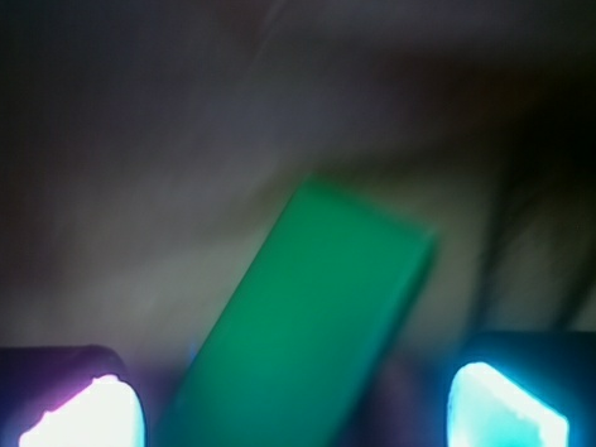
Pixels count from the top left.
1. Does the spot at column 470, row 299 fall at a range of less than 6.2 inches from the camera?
Yes
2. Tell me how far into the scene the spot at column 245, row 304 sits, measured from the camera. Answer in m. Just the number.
0.092
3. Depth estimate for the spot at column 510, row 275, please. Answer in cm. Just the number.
11.2
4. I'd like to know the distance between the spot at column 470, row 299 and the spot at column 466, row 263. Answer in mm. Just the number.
10
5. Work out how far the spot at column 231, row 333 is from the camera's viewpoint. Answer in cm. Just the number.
9.0
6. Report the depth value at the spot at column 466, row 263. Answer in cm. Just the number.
11.2
